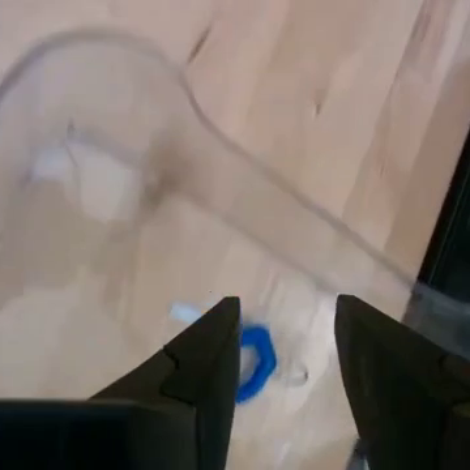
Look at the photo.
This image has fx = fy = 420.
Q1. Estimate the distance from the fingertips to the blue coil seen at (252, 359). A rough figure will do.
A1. Roughly 17 centimetres.

